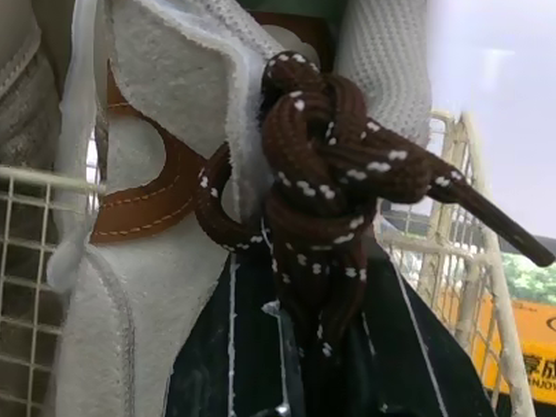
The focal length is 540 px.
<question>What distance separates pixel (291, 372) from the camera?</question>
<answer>6 cm</answer>
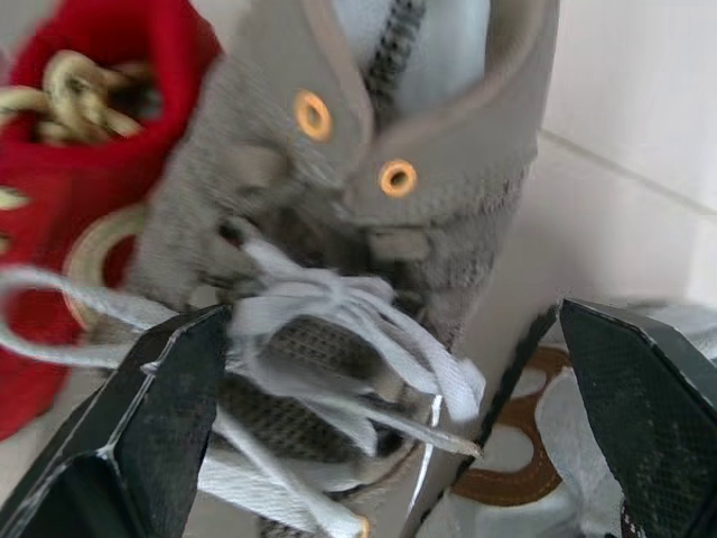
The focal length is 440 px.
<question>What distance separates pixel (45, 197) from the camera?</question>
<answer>11 cm</answer>
